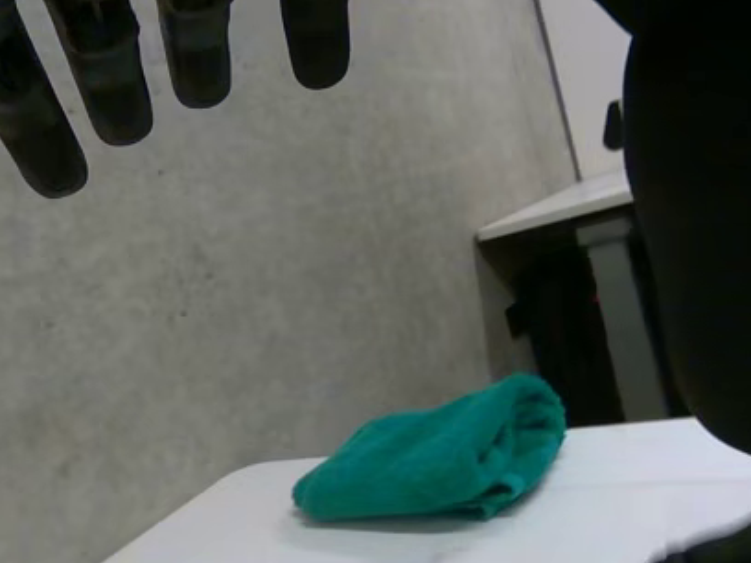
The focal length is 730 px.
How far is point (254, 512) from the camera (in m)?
0.74
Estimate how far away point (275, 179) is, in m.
1.10
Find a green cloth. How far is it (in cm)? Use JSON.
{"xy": [464, 457], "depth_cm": 53.8}
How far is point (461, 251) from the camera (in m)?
1.64
